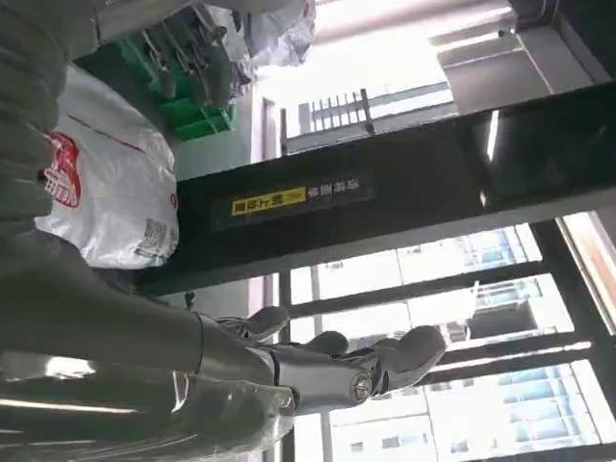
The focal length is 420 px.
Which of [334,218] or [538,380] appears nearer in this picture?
[334,218]

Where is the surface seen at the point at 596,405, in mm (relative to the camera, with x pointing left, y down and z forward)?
(-1836, 1115, 2500)

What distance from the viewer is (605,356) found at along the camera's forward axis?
2568 mm

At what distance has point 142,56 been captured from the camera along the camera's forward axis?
1.957 ft

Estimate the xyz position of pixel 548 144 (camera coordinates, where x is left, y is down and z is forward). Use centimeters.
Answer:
(-26.7, -9.6, 44.5)

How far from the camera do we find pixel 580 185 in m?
0.415

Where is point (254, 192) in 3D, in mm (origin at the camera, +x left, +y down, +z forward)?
(65, -47, 524)

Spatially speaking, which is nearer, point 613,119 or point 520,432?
point 613,119

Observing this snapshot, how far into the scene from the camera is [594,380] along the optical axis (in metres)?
2.569

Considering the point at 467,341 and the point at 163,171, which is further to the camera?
the point at 467,341

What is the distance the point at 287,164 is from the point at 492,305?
119.90 inches

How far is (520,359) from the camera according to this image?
109.78 inches

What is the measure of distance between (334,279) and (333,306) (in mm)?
253

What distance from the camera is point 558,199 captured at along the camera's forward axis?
0.417 meters

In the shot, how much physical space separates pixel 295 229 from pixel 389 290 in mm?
3092

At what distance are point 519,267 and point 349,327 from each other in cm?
142.9

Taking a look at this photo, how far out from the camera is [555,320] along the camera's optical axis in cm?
287.3

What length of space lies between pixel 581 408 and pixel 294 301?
2271mm

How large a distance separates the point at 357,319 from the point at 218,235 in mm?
3059

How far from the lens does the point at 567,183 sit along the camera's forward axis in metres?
0.420

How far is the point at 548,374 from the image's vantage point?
2.701 metres
